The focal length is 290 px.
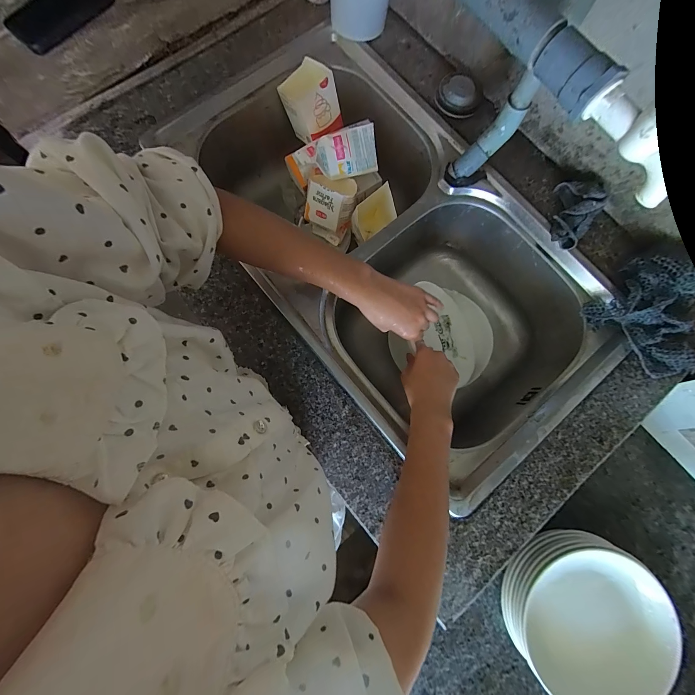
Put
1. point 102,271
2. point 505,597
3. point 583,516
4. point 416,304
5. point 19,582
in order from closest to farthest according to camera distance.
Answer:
point 19,582
point 102,271
point 416,304
point 505,597
point 583,516

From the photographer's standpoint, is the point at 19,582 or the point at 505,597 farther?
the point at 505,597

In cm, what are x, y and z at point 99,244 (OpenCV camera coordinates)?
(-15.2, -6.3, 17.9)

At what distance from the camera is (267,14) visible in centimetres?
52.6

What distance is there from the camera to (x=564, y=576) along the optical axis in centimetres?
42.4

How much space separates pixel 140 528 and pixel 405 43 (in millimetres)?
749

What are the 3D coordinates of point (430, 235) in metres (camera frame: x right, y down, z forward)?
(0.156, -0.211, 0.555)

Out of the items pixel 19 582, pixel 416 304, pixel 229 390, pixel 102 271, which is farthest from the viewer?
pixel 416 304

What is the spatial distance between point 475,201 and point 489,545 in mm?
510

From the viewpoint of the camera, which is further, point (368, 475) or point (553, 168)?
point (553, 168)

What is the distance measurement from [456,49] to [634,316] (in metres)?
0.512

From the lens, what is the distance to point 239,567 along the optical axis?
15.9cm

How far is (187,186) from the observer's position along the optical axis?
25.1 centimetres

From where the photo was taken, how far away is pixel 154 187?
9.44 inches

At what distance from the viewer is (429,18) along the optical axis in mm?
495

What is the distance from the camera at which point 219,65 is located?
1.650 feet

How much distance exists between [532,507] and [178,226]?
1.711 feet

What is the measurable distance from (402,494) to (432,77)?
0.658m

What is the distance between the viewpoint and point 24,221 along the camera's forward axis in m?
0.145

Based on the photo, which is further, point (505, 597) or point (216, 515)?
point (505, 597)

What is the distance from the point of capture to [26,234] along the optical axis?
14.9 cm

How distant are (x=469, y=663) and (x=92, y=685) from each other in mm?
577

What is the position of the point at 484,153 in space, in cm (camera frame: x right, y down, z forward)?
(20.6, -29.3, 44.3)
